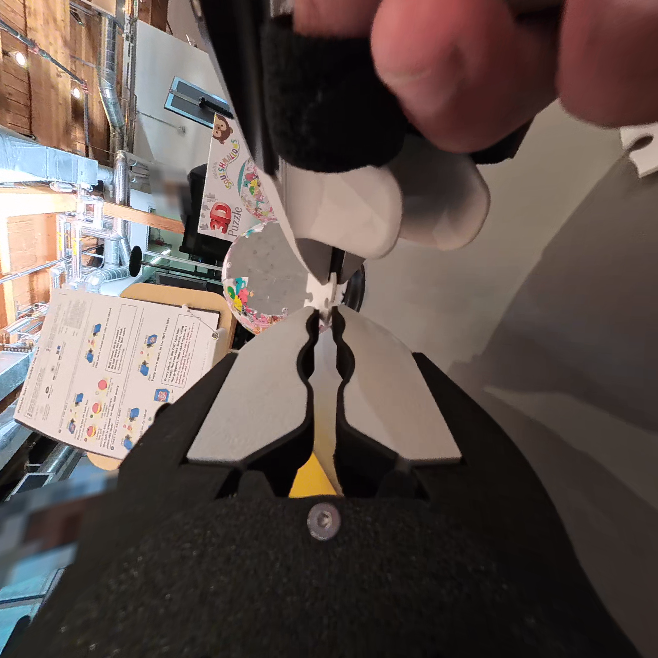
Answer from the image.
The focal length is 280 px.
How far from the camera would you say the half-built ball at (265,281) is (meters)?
Approximately 0.243 meters.
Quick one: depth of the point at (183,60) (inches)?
195.7 inches from the camera.
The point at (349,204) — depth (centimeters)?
It's roughly 7.5 centimeters from the lens.
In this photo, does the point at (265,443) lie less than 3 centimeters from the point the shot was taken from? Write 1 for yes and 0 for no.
0
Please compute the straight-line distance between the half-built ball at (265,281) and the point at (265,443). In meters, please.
Straight line: 0.194 meters.
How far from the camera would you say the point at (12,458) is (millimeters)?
Approximately 3452 millimeters.
